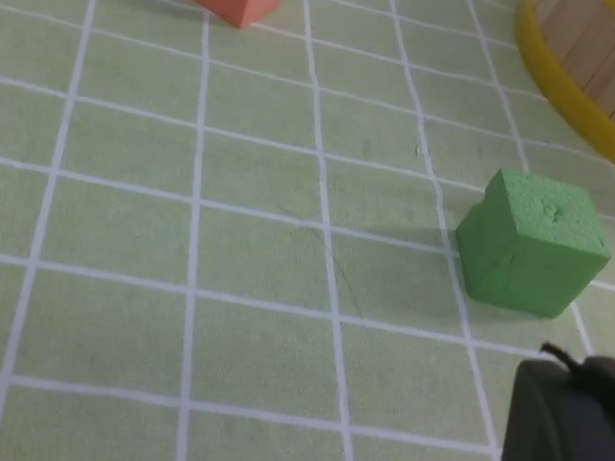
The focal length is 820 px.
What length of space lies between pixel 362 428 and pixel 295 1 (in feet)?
0.71

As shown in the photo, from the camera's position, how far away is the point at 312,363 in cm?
24.7

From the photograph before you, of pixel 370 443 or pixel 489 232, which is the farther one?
pixel 489 232

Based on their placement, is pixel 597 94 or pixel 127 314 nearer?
pixel 127 314

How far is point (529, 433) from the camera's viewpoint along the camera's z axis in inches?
4.22

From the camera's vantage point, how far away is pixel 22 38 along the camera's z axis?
29.5 cm

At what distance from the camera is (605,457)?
0.309 ft

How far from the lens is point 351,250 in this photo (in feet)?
0.94

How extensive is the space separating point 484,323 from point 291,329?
2.87 inches

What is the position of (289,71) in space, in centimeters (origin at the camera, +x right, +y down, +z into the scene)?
(-0.8, -6.7, 34.3)

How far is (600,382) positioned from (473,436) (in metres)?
0.15

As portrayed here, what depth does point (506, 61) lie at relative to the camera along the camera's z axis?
0.41 meters

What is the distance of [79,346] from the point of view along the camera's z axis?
0.22m

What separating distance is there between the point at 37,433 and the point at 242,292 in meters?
0.08

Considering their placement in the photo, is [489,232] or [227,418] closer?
[227,418]

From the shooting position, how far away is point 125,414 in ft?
0.70

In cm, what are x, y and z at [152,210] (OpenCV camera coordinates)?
(-5.0, -0.7, 26.4)

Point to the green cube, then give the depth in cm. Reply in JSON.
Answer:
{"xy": [532, 256], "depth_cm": 27.7}
